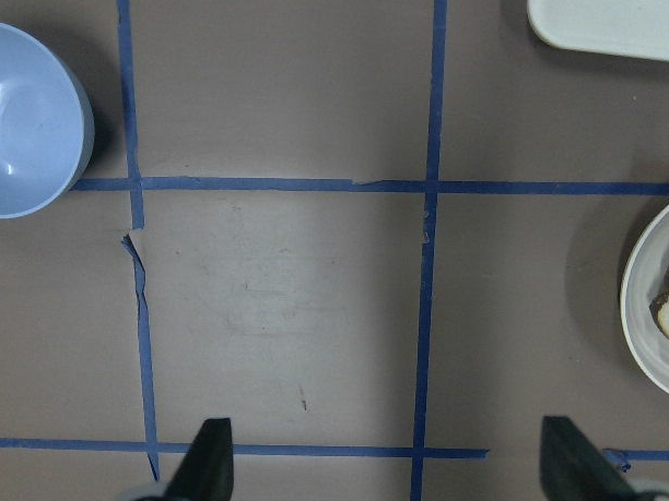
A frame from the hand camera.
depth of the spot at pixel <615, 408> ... 44.8 cm
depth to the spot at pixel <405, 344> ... 44.1 cm
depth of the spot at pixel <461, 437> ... 45.7 cm
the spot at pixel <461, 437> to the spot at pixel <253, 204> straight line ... 27.9 cm
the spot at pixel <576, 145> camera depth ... 40.4 cm
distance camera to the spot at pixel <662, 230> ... 40.5 cm
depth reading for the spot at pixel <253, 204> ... 42.1 cm
